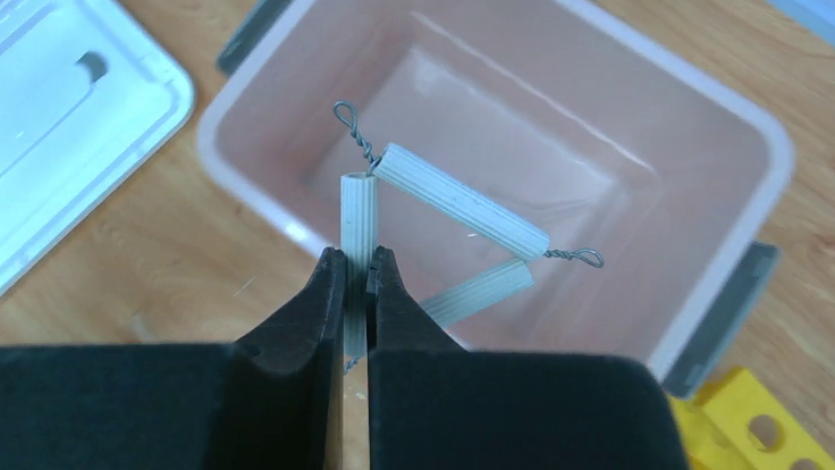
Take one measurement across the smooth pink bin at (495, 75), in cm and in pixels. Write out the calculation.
Actual size ~ 28.7 cm
Edge pixels: (279, 20), (716, 293)
Size in the image = sqrt((716 - 279)**2 + (293 - 20)**2) = 515 px
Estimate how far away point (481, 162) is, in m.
0.42
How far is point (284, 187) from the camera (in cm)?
36.8
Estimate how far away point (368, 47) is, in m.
0.40
